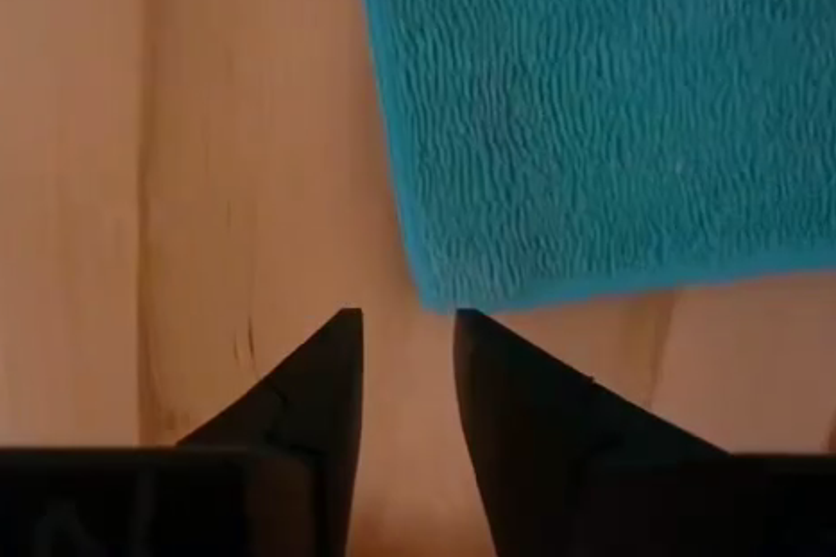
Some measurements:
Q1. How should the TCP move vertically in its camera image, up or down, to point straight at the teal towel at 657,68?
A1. up

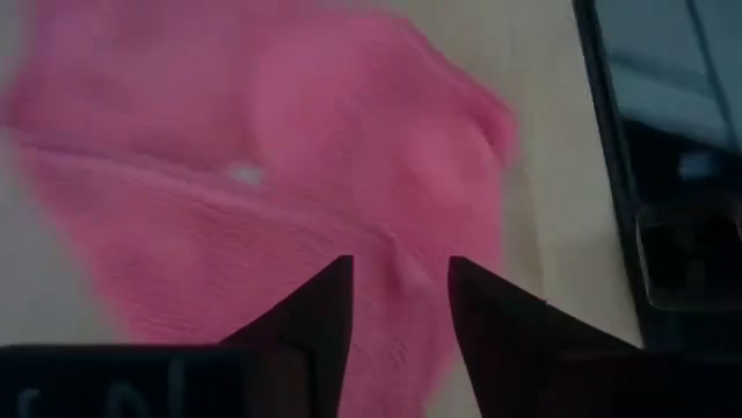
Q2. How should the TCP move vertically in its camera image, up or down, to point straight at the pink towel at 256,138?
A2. up

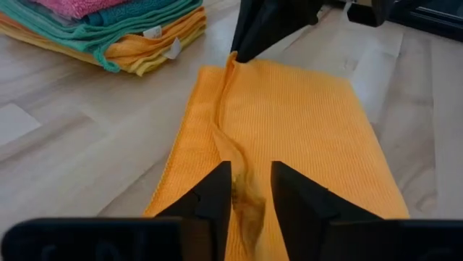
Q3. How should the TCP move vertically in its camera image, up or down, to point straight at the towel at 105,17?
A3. up

